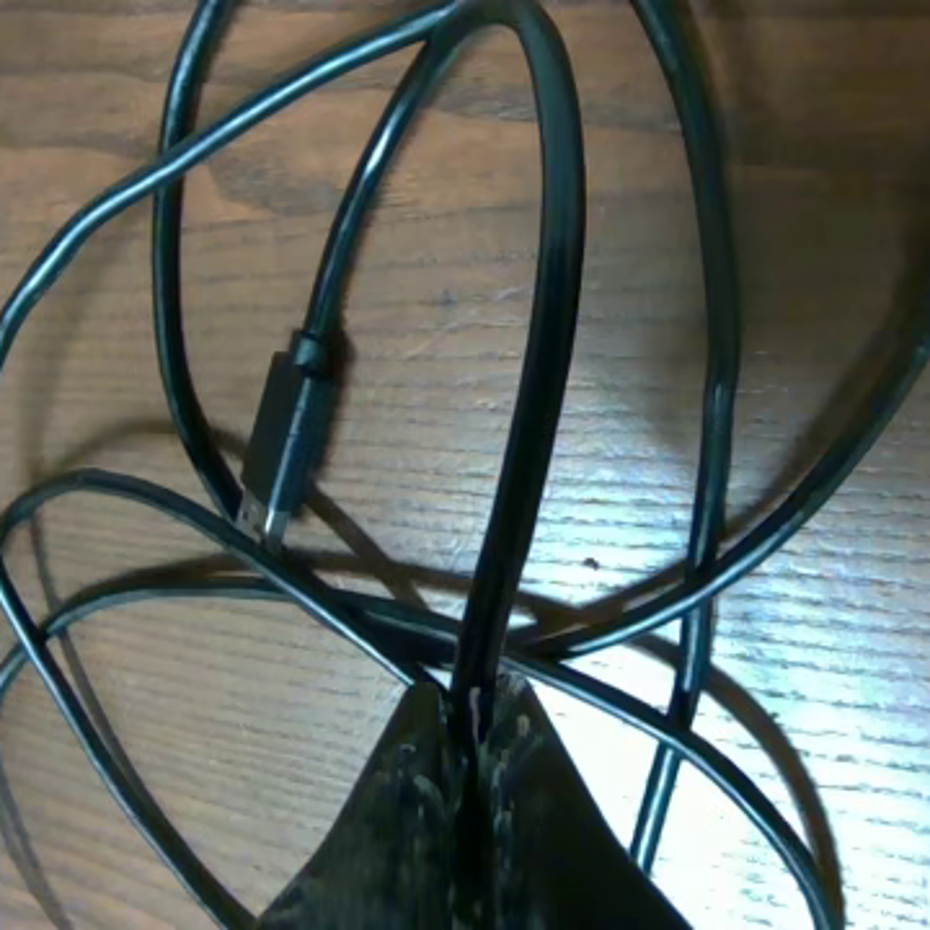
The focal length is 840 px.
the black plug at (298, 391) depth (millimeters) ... 157
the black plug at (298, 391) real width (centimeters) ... 1.3
